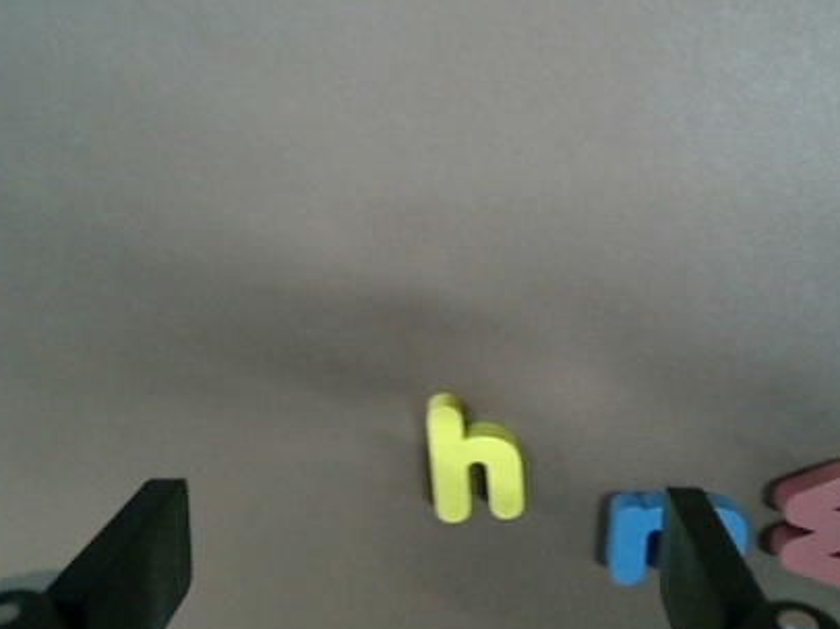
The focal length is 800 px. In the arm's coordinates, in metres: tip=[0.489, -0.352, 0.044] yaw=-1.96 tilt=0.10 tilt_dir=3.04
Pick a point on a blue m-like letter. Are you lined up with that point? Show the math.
Blue m-like letter: pixel (640, 528)
Spot straight below the gripper: (433, 432)
Error right in the image ≈ 0.054 m
Error up in the image ≈ -0.030 m
Image right, in the arm's axes = (cos(yaw), sin(yaw)) = (cos(-1.96), sin(-1.96)) = (-0.379, -0.925)
Image up, in the arm's axes = (-sin(yaw), cos(yaw)) = (0.925, -0.379)
Move = error right * image right + error up * image up = 0.054 * (-0.379, -0.925) + (-0.030) * (0.925, -0.379) = (-0.048, -0.039) m
New position = tip + move = (0.489, -0.352) + (-0.048, -0.039) = (0.441, -0.391) m
Length of the move = sqrt((-0.048)^2 + (-0.039)^2) = 0.062 m
Lined up (within 0.02 m)? 0.062 >= 0.02, so no
